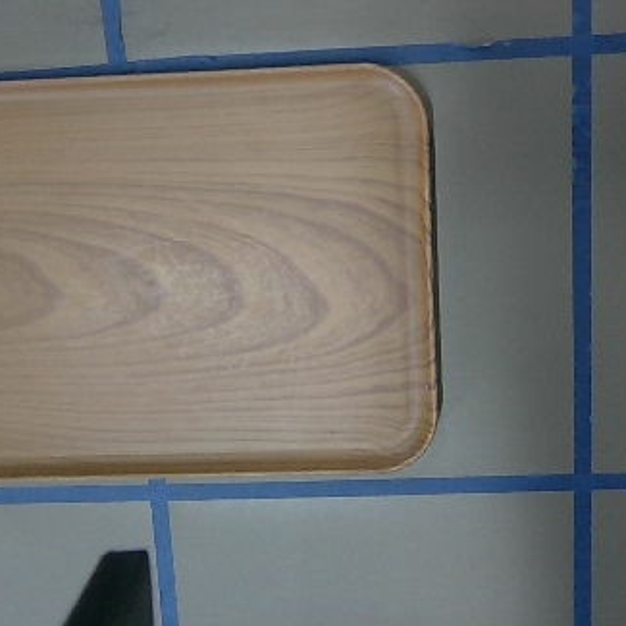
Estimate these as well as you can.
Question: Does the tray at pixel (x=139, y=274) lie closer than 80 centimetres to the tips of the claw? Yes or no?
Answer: yes

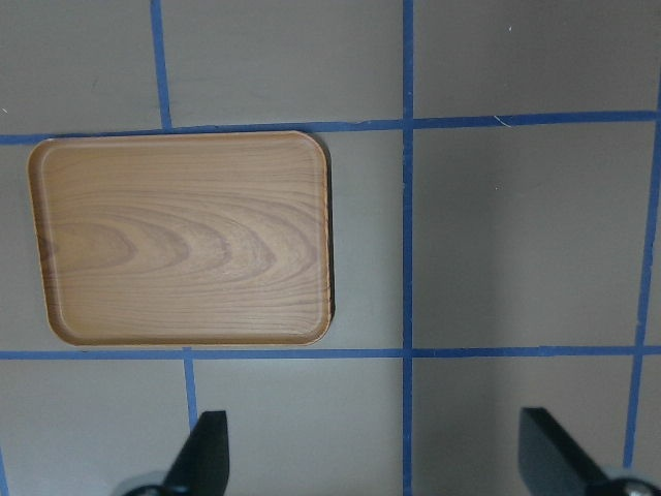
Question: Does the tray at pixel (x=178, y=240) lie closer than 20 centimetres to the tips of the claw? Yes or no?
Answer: no

